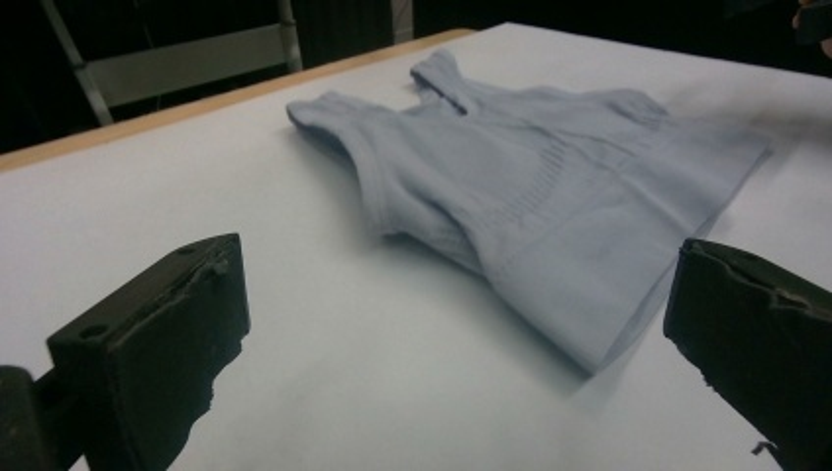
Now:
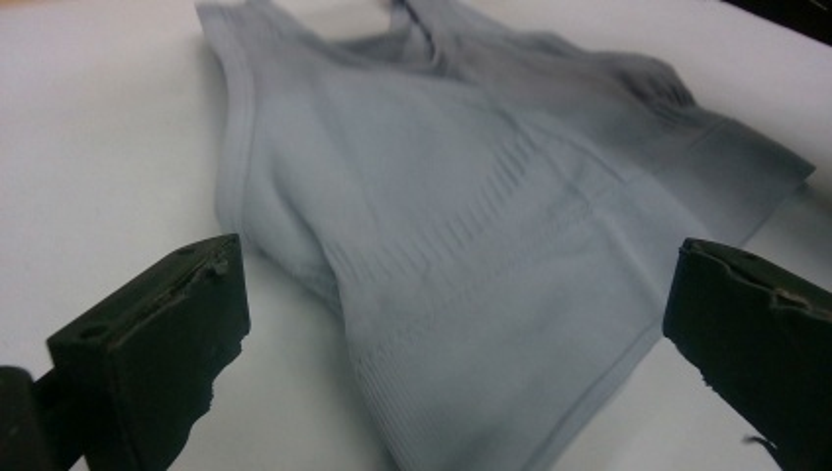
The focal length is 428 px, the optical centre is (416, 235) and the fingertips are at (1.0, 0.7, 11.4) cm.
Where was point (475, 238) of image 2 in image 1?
[544, 201]
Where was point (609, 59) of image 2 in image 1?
[595, 96]
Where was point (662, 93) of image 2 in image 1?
[642, 110]
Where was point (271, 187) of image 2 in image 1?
[401, 187]
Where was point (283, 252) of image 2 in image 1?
[421, 223]
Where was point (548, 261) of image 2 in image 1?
[598, 210]
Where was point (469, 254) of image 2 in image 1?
[544, 210]
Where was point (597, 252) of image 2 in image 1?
[630, 201]
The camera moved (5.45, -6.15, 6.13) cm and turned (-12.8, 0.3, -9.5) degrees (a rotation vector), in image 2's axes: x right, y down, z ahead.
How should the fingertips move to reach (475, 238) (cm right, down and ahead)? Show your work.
In image 1: (544, 201)
Lens distortion: small
With the camera's turn undone = (544, 201) rotated by (12.8, -0.3, 9.5) degrees = (559, 125)
Parallax in y = 125 - 238 = -113 px
Pixels from centre = 125 - 235 = -110 px
Depth = (focal length · move down - pixels from centre · move ahead) / parallax = (428 · (-6.15) - (-110) · 6.13) / (-113) = (-2632.2 - (-674.3)) / (-113) = -1957.9 / (-113) = 17.3 cm
Right of the camera = (x - centre x) · depth / focal length = (475 - 416) · 17.3 / 428 = 2.4 cm
Down from the camera = (y - centre y) · depth / focal length = (238 - 235) · 17.3 / 428 = 0.1 cm
From the fingertips = (right, down, depth) - fingertips = (2.4, 0.1, 17.3) - (1.0, 0.7, 11.4) = (1.4, -0.6, 5.9) cm
Would the fingertips close on that exact spot? no
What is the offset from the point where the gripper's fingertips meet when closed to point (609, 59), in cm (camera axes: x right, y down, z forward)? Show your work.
In image 1: (595, 96)
Lens distortion: small
With the camera's turn undone = (595, 96) rotated by (12.8, -0.3, 9.5) degrees = (640, 17)
Parallax in y = 17 - 59 = -42 px
Pixels from centre = 17 - 235 = -218 px
Depth = (focal length · move down - pixels from centre · move ahead) / parallax = (428 · (-6.15) - (-218) · 6.13) / (-42) = (-2632.2 - (-1336.34)) / (-42) = -1295.86 / (-42) = 30.9 cm
Right of the camera ≈ 14.1 cm
Down from the camera ≈ -12.9 cm
From the fingertips = (right, down, depth) - fingertips = (14.1, -12.9, 30.9) - (1.0, 0.7, 11.4) = (13.1, -13.6, 19.5) cm
Would the fingertips close on that exact spot? no
